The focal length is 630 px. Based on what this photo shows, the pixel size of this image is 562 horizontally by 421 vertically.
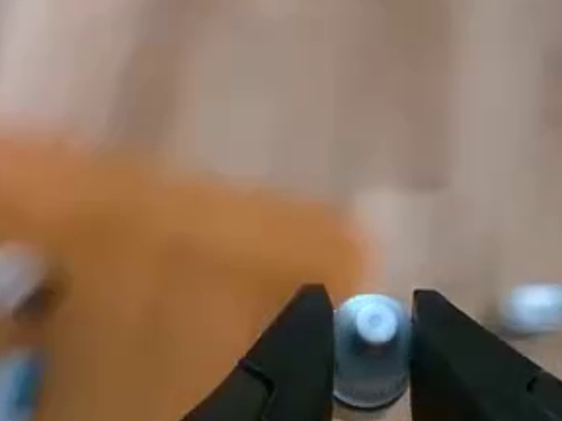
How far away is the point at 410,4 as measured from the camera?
314mm

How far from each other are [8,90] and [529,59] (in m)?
0.250

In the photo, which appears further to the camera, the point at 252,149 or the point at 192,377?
the point at 252,149

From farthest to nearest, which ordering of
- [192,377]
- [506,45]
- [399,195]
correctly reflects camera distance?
[506,45] → [399,195] → [192,377]

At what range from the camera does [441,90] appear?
0.983 ft

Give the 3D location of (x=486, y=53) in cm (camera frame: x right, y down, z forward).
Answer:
(10.2, -7.8, 30.5)

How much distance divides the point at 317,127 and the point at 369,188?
0.038 m

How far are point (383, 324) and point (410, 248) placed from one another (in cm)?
18.6

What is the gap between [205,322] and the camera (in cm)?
26.6

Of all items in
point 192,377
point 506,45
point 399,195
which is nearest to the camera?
point 192,377

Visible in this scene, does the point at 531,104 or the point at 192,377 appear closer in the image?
the point at 192,377

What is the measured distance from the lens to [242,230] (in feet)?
0.914

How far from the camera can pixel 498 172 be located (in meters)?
0.286

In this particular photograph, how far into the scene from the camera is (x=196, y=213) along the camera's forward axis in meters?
0.282

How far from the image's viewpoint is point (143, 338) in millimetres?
264

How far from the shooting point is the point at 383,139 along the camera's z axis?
292mm

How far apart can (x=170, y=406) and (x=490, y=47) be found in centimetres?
22.3

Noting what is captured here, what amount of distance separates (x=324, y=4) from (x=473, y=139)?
0.328ft

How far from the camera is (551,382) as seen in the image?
0.232ft

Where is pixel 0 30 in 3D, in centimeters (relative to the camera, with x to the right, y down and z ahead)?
(-13.4, -8.7, 31.3)

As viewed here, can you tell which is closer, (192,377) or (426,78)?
(192,377)

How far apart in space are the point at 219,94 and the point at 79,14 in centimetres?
8.2

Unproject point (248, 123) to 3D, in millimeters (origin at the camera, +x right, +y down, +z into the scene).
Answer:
(-14, -40, 296)
